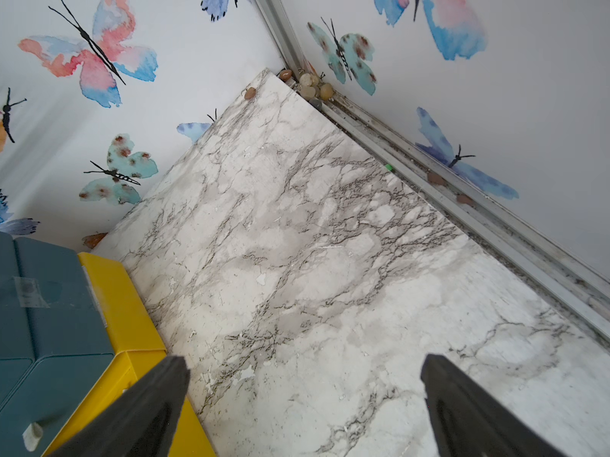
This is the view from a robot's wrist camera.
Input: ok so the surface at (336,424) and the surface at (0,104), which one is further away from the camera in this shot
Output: The more distant is the surface at (0,104).
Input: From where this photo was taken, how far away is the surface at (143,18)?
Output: The camera is 0.353m from the surface at (143,18).
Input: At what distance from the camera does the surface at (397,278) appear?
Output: It's about 0.283m away.
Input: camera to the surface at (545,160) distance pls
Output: Roughly 0.218m.
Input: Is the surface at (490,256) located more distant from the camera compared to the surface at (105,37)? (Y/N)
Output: N.
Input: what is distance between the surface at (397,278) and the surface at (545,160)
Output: They're about 0.157m apart.
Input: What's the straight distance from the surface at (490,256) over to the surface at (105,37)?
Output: Looks like 0.542m.
